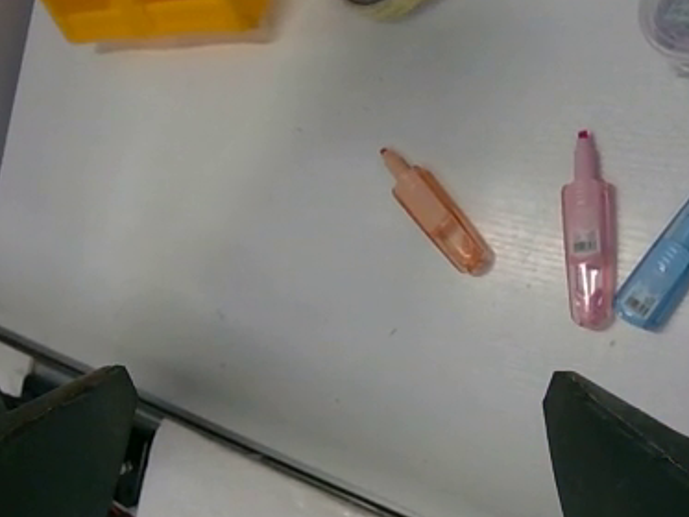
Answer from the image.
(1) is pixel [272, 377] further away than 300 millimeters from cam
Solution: Yes.
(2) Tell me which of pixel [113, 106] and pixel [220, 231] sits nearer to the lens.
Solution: Pixel [220, 231].
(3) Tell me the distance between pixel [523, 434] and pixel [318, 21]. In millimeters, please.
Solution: 342 millimeters.
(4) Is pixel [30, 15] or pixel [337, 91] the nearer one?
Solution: Pixel [337, 91].
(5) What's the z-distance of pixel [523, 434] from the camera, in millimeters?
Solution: 421 millimeters.
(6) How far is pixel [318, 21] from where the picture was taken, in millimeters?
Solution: 562 millimeters.
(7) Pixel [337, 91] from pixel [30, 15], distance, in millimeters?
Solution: 508 millimeters.
